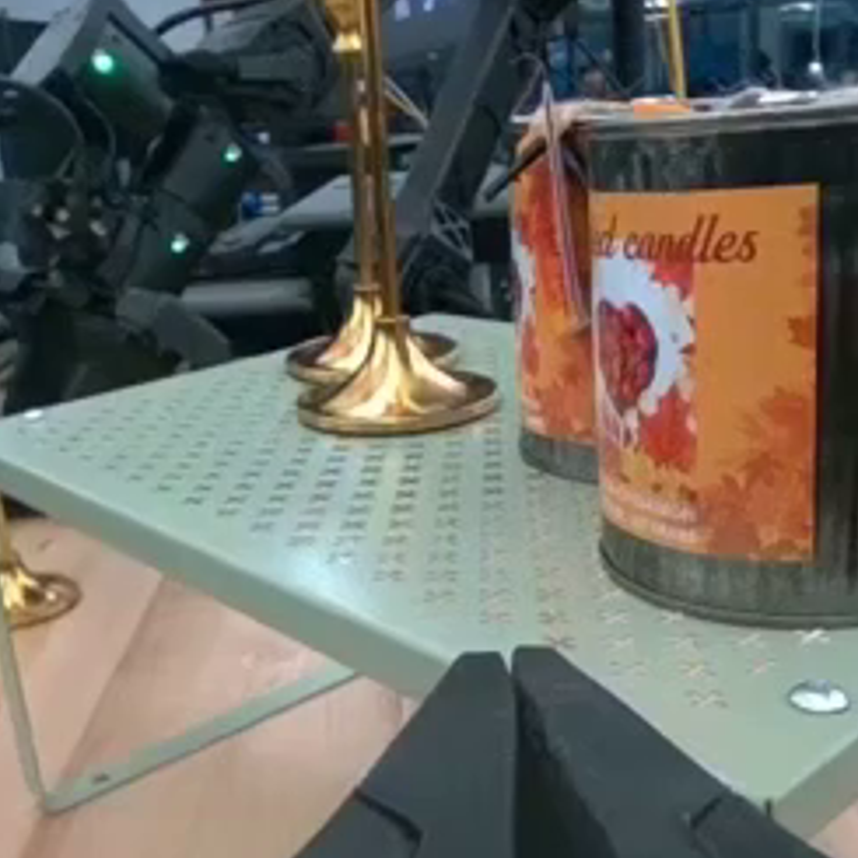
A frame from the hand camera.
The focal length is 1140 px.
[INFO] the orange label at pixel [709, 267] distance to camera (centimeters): 17
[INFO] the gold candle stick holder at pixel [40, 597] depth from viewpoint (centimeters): 63
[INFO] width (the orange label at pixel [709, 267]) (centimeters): 4
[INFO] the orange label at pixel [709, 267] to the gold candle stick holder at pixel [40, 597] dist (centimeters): 53
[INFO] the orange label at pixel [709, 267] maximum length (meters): 0.06
